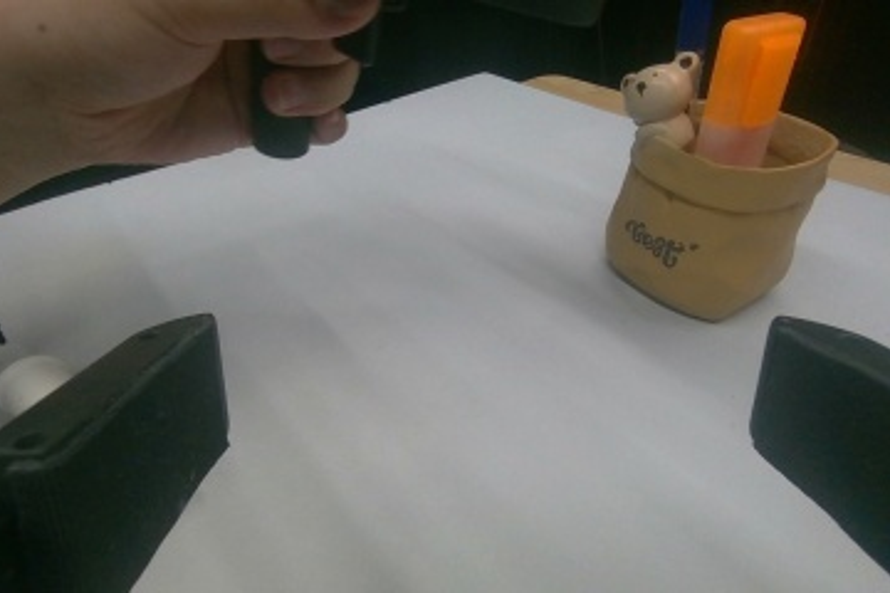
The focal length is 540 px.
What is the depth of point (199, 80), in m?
0.202
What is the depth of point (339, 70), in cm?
20.5
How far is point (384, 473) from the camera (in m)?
0.196
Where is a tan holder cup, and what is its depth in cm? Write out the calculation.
Pixel: (705, 216)
Endpoints: (629, 170), (794, 237)
Apparent span = sqrt((794 - 629)^2 + (237 - 170)^2) = 178 px
True span ≈ 7.4 cm
Distance = focal length * true span / apparent span = 540 * 7.4 / 178 = 22.4 cm
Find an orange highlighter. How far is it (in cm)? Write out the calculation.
Pixel: (760, 40)
Endpoints: (713, 75), (782, 97)
Apparent span = sqrt((782 - 713)^2 + (97 - 75)^2) = 72 px
True span ≈ 2.6 cm
Distance = focal length * true span / apparent span = 540 * 2.6 / 72 = 19.5 cm
